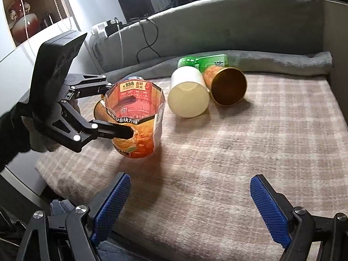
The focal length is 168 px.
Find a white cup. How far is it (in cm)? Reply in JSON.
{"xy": [188, 94], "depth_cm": 28.5}
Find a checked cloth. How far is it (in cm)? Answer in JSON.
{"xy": [242, 162], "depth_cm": 21.0}
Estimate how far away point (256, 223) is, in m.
0.147
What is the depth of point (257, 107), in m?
0.282
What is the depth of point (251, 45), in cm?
37.7
